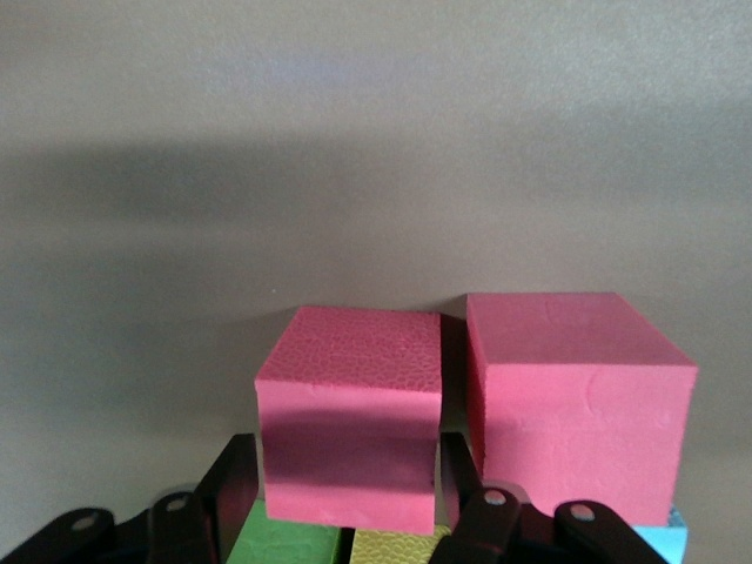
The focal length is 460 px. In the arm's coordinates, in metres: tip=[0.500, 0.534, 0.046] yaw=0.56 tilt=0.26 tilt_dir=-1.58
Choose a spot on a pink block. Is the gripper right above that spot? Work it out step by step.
Pink block: pixel (348, 384)
Where the gripper would land: (348, 449)
Gap right in the image ≈ 0.003 m
Gap up in the image ≈ 0.035 m
Image right, in the arm's axes = (cos(yaw), sin(yaw)) = (cos(0.56), sin(0.56)) = (0.847, 0.531)
Image up, in the arm's axes = (-sin(yaw), cos(yaw)) = (-0.531, 0.847)
Move = gap right · image right + gap up · image up = 0.003 · (0.847, 0.531) + 0.035 · (-0.531, 0.847) = (-0.016, 0.031) m
Target = tip + move = (0.500, 0.534) + (-0.016, 0.031) = (0.484, 0.565) m
Distance to move = √((-0.016)² + 0.031²) = 0.035 m
Lined up (within 0.02 m)? 0.035 ≥ 0.02, so no
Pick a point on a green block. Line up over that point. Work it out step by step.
Green block: pixel (267, 541)
Where the gripper would land: (348, 449)
Gap right in the image ≈ -0.049 m
Gap up in the image ≈ -0.079 m
Image right, in the arm's axes = (cos(yaw), sin(yaw)) = (cos(0.56), sin(0.56)) = (0.847, 0.531)
Image up, in the arm's axes = (-sin(yaw), cos(yaw)) = (-0.531, 0.847)
Move = gap right · image right + gap up · image up = -0.049 · (0.847, 0.531) + (-0.079) · (-0.531, 0.847) = (0.000, -0.093) m
Target = tip + move = (0.500, 0.534) + (0.000, -0.093) = (0.500, 0.441) m
Distance to move = √(0.000² + (-0.093)²) = 0.093 m
Lined up already (within 0.02 m)? 0.093 ≥ 0.02, so no
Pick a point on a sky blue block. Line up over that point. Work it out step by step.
Sky blue block: pixel (670, 539)
Where the gripper would land: (348, 449)
Gap right in the image ≈ 0.109 m
Gap up in the image ≈ -0.020 m
Image right, in the arm's axes = (cos(yaw), sin(yaw)) = (cos(0.56), sin(0.56)) = (0.847, 0.531)
Image up, in the arm's axes = (-sin(yaw), cos(yaw)) = (-0.531, 0.847)
Move = gap right · image right + gap up · image up = 0.109 · (0.847, 0.531) + (-0.020) · (-0.531, 0.847) = (0.103, 0.041) m
Target = tip + move = (0.500, 0.534) + (0.103, 0.041) = (0.603, 0.575) m
Distance to move = √(0.103² + 0.041²) = 0.111 m
Lined up already (within 0.02 m)? 0.111 ≥ 0.02, so no
